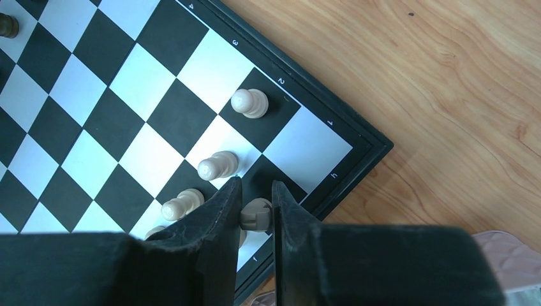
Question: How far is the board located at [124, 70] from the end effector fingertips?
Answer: 114 mm

